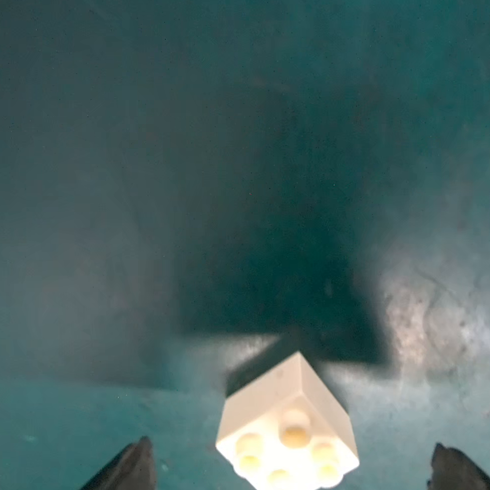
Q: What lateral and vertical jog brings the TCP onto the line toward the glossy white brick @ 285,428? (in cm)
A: 0.2 cm left, 1.0 cm up
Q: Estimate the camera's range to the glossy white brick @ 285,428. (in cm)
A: 9.4 cm
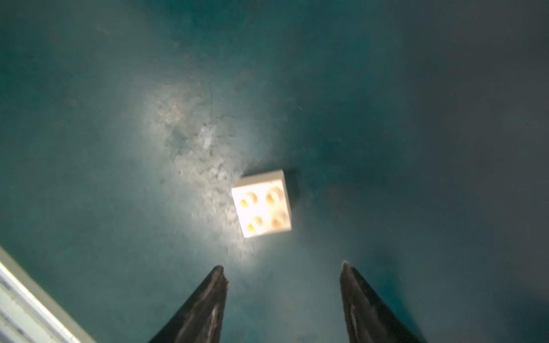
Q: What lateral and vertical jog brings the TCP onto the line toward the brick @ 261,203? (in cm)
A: 1.0 cm left, 1.4 cm up
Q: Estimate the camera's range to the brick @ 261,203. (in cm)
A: 12.4 cm
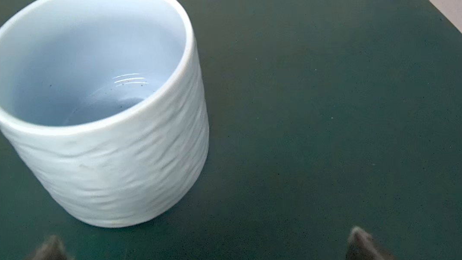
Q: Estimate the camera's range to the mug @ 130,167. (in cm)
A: 13.3 cm
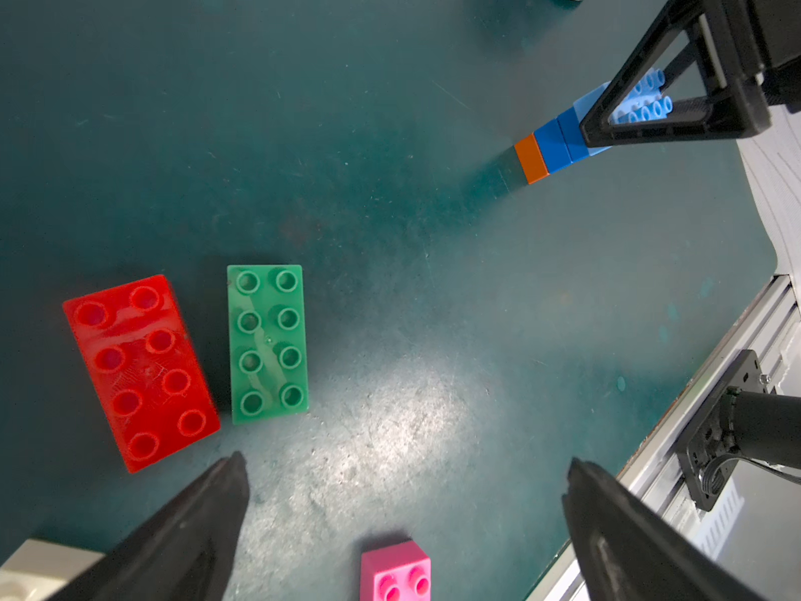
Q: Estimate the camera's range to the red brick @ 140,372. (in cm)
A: 12.7 cm
